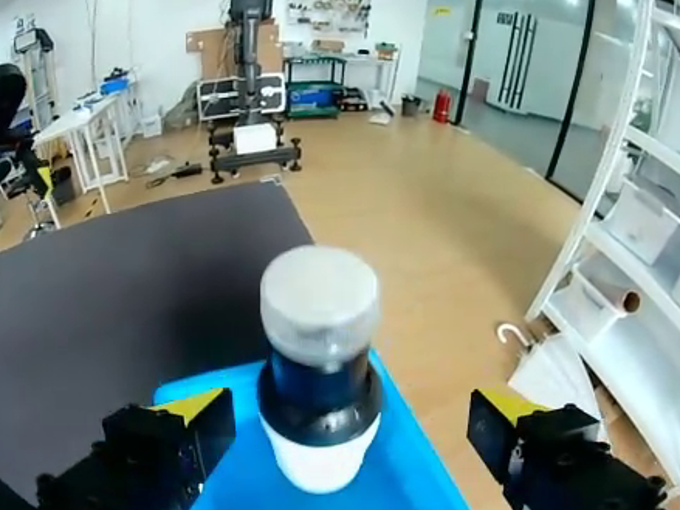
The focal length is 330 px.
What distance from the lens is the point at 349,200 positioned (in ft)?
7.025

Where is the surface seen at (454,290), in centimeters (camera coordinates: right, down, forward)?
(55.4, 16.9, 151.7)

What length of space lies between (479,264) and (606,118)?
222.8 centimetres

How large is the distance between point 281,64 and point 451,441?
357.5 centimetres

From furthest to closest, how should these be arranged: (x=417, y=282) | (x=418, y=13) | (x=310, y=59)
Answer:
1. (x=418, y=13)
2. (x=310, y=59)
3. (x=417, y=282)

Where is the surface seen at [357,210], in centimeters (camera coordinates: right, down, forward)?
(10.5, -28.4, 205.6)

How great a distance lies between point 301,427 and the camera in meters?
0.128

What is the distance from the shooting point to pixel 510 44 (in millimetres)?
2877

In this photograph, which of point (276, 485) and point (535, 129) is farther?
point (535, 129)

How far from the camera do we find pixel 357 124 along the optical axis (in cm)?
350.0

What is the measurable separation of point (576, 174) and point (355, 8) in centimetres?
345.9

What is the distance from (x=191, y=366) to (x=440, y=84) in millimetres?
4874

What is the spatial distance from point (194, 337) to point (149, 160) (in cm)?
303.5

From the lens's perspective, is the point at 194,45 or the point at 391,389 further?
the point at 194,45

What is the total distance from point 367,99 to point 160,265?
4.389m

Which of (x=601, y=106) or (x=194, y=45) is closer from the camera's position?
(x=601, y=106)

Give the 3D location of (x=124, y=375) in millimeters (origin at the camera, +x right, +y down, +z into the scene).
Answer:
(-233, 122, 277)

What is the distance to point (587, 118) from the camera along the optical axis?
7.568ft

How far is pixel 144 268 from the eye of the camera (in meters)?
0.405

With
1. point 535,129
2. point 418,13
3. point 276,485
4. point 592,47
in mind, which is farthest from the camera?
point 418,13

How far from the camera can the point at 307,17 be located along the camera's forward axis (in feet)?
11.220

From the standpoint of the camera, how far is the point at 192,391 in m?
0.205

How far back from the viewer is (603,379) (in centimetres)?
88.9
